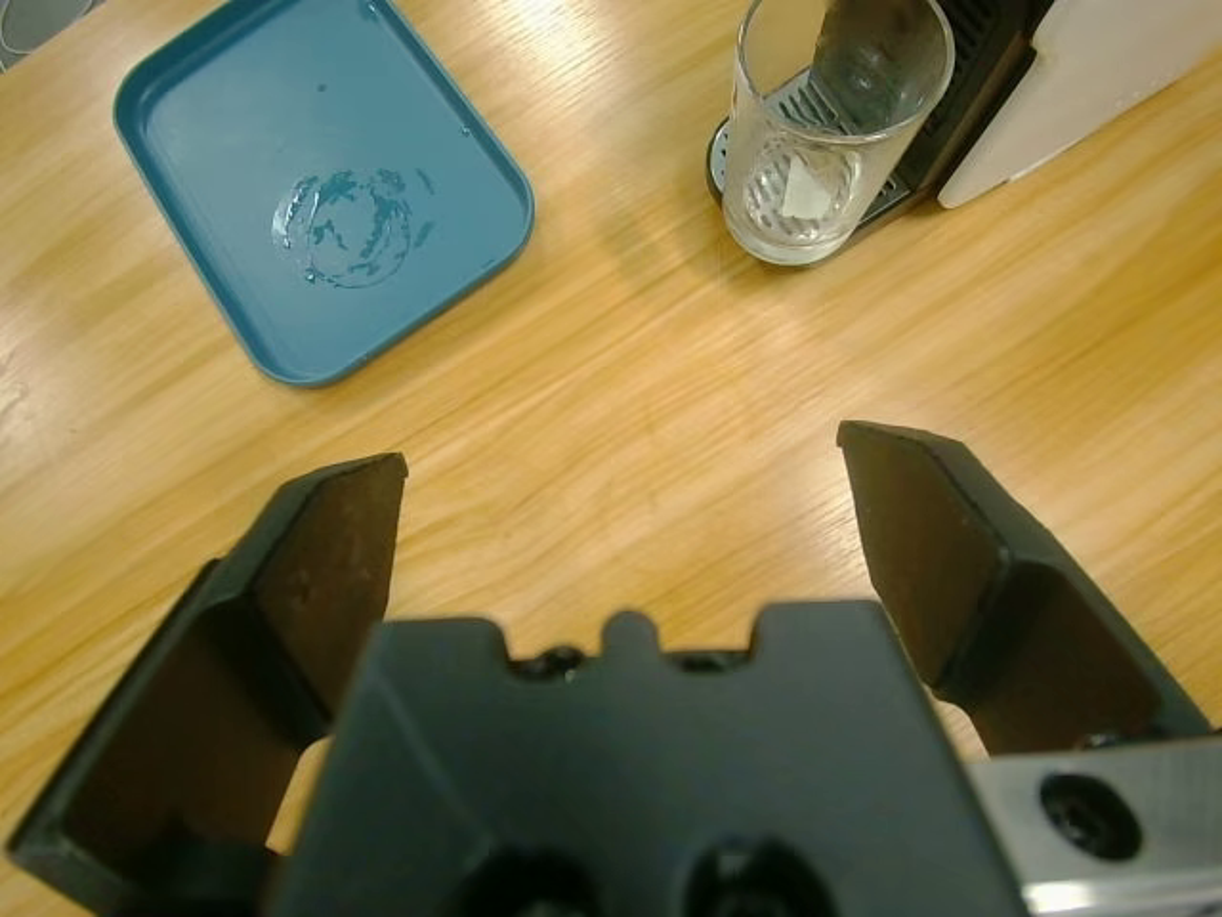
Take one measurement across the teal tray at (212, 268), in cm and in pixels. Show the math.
Real span ≈ 17.1 cm
Opposite edges: (187, 254), (450, 79)
Span in the image = √((450 − 187)² + (254 − 79)²) = 316 px
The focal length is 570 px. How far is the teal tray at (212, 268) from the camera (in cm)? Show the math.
Distance = focal length × real span / span in the image = 570 × 17.1 / 316 = 30.8 cm
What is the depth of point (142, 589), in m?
0.287
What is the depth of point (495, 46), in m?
0.318
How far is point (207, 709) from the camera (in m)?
0.069
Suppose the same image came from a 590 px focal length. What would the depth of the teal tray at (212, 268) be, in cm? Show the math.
Distance = focal length × real span / span in the image = 590 × 17.1 / 316 = 31.9 cm
